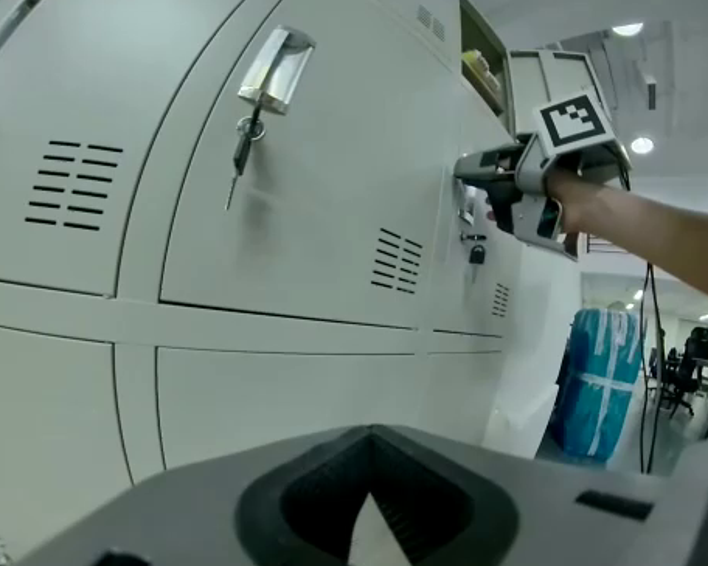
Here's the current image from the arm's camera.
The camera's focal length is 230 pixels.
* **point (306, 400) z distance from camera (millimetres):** 198
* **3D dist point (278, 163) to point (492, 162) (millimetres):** 227
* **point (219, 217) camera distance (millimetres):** 157
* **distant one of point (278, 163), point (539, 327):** point (539, 327)
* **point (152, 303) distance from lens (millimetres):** 133
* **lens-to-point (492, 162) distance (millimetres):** 230
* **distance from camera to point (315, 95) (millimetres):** 190
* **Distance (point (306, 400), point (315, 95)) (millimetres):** 286
